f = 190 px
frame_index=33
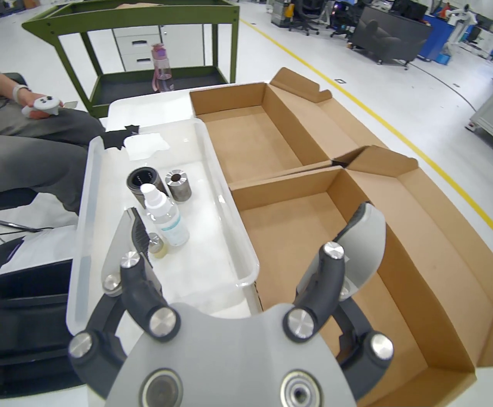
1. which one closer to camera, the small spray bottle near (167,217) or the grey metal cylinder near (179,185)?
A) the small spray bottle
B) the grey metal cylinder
A
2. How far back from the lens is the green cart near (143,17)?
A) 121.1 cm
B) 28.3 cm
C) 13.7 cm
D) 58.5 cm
D
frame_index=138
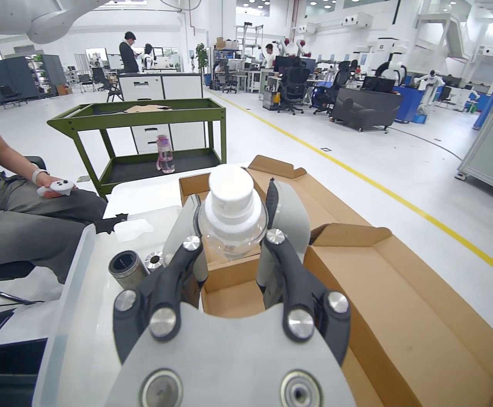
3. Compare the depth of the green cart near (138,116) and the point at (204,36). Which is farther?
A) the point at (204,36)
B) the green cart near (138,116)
A
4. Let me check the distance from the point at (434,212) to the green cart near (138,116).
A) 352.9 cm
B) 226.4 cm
B
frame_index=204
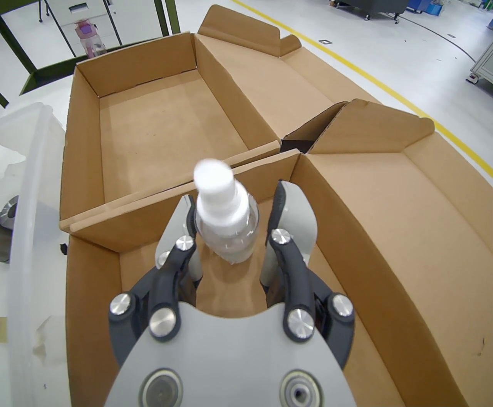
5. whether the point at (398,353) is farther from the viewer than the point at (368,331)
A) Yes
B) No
B
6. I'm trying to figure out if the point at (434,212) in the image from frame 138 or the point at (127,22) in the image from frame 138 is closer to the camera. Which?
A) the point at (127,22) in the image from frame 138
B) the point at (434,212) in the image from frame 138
B
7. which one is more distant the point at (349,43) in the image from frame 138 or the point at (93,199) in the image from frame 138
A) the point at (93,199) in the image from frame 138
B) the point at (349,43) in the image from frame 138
B
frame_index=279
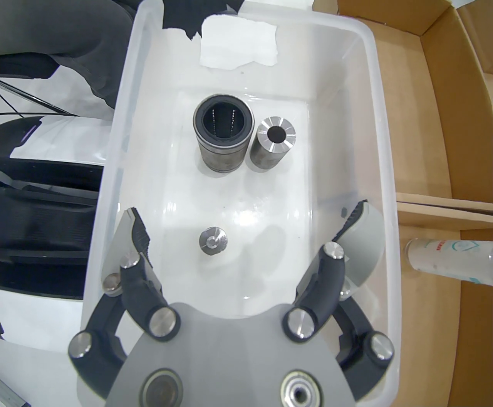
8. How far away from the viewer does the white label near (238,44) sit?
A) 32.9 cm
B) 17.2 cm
B
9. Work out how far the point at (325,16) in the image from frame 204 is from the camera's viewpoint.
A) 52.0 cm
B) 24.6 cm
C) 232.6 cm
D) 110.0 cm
C
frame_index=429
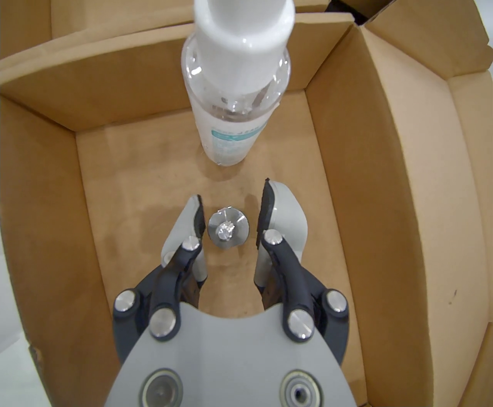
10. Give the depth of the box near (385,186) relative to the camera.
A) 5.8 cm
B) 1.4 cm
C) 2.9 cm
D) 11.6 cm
D
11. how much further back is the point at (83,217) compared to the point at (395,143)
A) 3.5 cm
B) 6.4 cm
A
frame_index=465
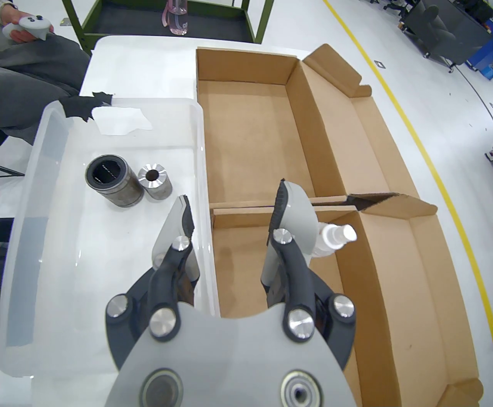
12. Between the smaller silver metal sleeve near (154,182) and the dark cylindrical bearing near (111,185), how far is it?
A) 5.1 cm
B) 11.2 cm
A
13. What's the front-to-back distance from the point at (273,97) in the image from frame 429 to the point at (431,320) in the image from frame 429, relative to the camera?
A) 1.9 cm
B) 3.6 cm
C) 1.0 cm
B
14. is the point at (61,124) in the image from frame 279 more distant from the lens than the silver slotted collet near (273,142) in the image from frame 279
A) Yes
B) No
A
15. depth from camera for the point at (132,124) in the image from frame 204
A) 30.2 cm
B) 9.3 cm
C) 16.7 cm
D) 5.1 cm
A
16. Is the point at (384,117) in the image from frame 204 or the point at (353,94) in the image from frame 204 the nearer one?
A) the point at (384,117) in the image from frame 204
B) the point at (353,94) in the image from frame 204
A
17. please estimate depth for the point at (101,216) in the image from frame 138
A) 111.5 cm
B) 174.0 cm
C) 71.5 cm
C
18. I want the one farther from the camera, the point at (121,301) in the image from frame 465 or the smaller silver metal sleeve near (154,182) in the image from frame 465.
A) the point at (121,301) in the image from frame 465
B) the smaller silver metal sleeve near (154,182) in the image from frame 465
B
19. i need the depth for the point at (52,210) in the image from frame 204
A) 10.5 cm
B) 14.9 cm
B
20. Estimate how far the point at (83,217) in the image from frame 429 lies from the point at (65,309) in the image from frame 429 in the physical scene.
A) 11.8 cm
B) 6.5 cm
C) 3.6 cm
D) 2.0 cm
B
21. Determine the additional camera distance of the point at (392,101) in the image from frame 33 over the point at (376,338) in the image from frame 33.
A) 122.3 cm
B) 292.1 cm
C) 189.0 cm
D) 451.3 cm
C
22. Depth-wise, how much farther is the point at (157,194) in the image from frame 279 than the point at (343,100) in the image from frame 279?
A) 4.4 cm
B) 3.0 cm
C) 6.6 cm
B
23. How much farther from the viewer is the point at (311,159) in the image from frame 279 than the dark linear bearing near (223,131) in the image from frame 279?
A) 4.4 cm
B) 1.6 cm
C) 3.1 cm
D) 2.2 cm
A
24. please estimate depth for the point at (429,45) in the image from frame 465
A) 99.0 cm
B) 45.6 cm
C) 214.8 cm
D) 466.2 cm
C
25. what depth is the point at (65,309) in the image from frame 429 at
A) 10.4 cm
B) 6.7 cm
A
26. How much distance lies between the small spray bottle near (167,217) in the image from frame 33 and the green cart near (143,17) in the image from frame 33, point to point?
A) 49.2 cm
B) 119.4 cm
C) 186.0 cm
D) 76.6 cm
D
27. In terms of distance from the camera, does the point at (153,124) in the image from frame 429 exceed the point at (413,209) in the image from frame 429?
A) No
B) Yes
B
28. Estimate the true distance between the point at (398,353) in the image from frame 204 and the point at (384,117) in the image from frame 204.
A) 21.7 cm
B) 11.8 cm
A
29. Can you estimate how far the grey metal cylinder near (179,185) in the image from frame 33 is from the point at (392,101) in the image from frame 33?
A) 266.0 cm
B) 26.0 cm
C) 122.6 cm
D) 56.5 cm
A
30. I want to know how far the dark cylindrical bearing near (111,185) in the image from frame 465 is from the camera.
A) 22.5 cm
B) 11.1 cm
A
